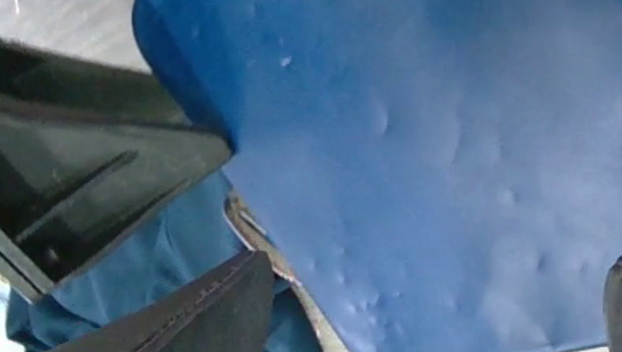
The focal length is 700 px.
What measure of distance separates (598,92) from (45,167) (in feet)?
0.601

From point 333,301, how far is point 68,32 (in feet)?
0.817

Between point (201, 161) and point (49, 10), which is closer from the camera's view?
point (201, 161)

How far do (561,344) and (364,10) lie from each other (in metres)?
0.127

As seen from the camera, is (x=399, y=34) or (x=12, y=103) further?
(x=12, y=103)

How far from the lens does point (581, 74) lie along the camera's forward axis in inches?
6.77

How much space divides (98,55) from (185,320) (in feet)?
1.149

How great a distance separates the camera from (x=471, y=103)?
0.199 meters

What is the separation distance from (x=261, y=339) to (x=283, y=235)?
14.0 cm

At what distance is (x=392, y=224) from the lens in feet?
0.802

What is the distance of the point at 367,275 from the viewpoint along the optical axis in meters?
0.267

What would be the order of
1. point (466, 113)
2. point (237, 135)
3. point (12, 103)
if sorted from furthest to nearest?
point (237, 135), point (12, 103), point (466, 113)

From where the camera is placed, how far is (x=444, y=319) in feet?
0.828

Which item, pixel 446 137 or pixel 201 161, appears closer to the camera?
pixel 446 137

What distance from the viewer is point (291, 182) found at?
0.267 meters

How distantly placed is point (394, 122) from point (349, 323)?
0.104 m

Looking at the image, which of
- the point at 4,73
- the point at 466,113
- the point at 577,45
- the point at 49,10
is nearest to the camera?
the point at 577,45

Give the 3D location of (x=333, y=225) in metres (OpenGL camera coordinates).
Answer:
(0.009, -0.019, -0.265)

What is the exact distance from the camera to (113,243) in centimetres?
26.6

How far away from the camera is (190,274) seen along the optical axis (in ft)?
1.435

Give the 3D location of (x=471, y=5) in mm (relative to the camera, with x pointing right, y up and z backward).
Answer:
(43, 46, -182)

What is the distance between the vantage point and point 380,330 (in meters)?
0.278

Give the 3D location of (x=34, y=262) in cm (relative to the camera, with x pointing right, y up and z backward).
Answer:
(-9.1, -2.9, -25.4)
